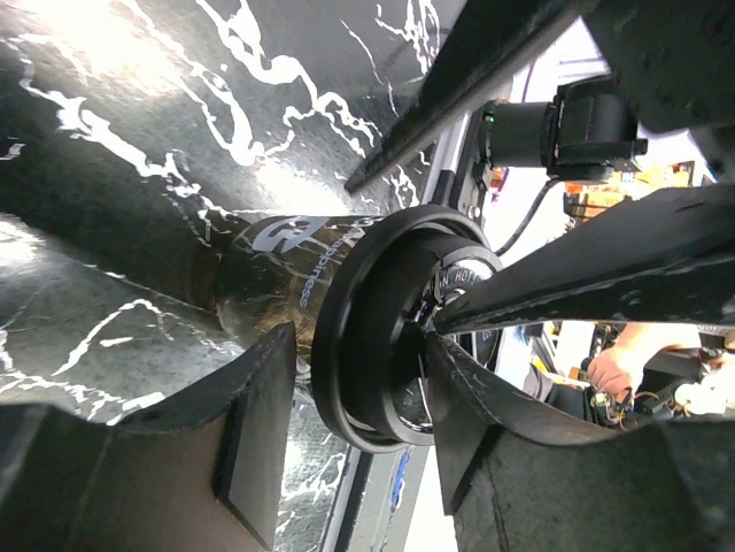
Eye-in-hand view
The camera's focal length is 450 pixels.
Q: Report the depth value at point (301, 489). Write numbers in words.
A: Twenty-eight centimetres.
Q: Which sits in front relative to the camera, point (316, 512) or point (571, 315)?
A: Point (571, 315).
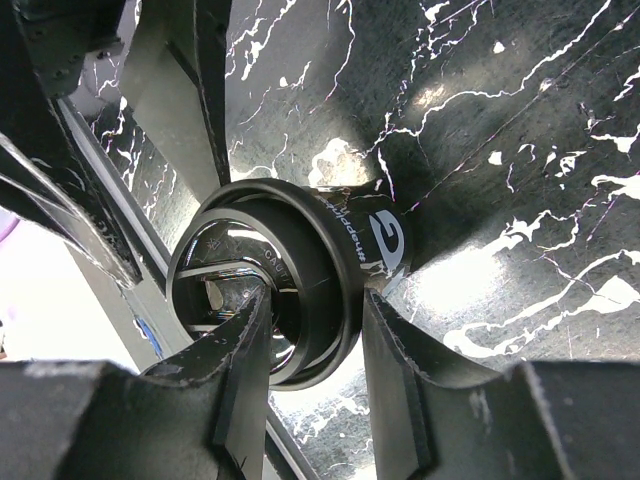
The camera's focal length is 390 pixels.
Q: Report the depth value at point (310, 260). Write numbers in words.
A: Thirteen centimetres.
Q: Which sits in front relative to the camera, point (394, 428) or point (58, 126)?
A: Point (394, 428).
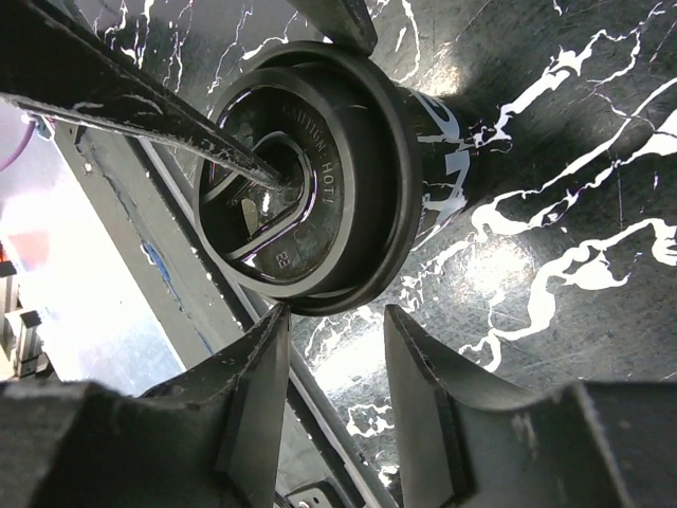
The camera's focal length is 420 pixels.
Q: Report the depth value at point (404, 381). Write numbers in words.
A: Ten centimetres.
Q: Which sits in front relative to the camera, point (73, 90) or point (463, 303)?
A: Point (73, 90).
